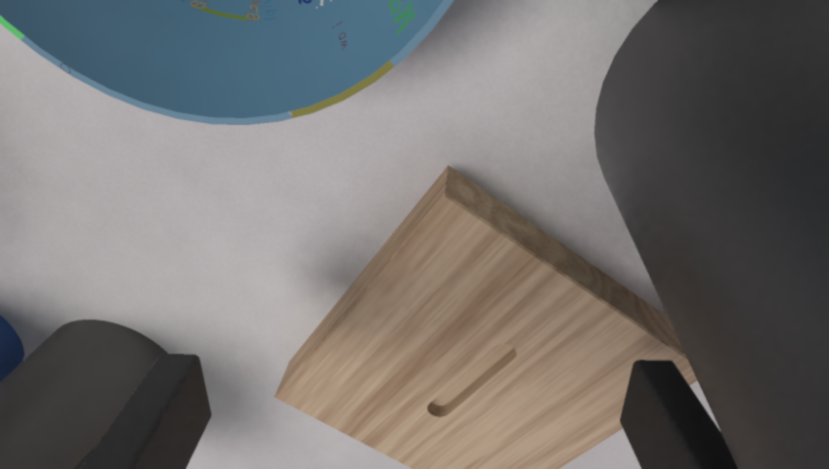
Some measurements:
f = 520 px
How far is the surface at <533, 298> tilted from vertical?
90°.
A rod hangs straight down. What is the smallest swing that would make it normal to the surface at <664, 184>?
90°.
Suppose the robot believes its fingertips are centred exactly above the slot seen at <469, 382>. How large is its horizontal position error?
3 cm.
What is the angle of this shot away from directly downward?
32°.
